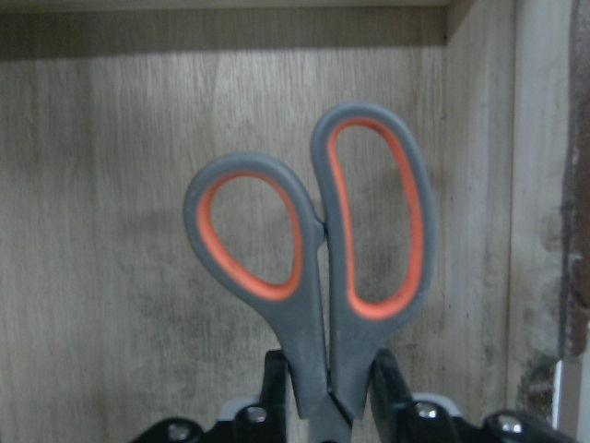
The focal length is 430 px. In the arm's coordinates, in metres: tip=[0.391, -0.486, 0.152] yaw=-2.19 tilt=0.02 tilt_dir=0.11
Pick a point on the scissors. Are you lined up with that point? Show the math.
Scissors: pixel (330, 387)
Where the gripper would land: (328, 377)
Gap right in the picture ≈ 0.000 m
Gap up in the picture ≈ 0.005 m (measured in the arm's xy plane; from this camera angle, the point appears below the landing spot)
Picture right, in the arm's axes = (cos(yaw), sin(yaw)) = (cos(-2.19), sin(-2.19)) = (-0.580, -0.814)
Picture up, in the arm's axes = (-sin(yaw), cos(yaw)) = (0.814, -0.580)
Move = gap right · picture right + gap up · picture up = 0.000 · (-0.580, -0.814) + 0.005 · (0.814, -0.580) = (0.004, -0.003) m
New position = tip + move = (0.391, -0.486) + (0.004, -0.003) = (0.395, -0.489) m
Length of the move = √(0.004² + (-0.003)²) = 0.005 m
Lined up (within 0.02 m)? 0.005 < 0.02, so yes
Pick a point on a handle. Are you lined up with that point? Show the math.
Handle: pixel (353, 348)
Where the gripper would land: (328, 377)
Gap right in the picture ≈ 0.007 m
Gap up in the picture ≈ 0.019 m
Picture right, in the arm's axes = (cos(yaw), sin(yaw)) = (cos(-2.19), sin(-2.19)) = (-0.580, -0.814)
Picture up, in the arm's axes = (-sin(yaw), cos(yaw)) = (0.814, -0.580)
Move = gap right · picture right + gap up · picture up = 0.007 · (-0.580, -0.814) + 0.019 · (0.814, -0.580) = (0.011, -0.017) m
New position = tip + move = (0.391, -0.486) + (0.011, -0.017) = (0.402, -0.503) m
Length of the move = √(0.011² + (-0.017)²) = 0.02025 m
Lined up (within 0.02 m)? 0.02025 ≥ 0.02, so no
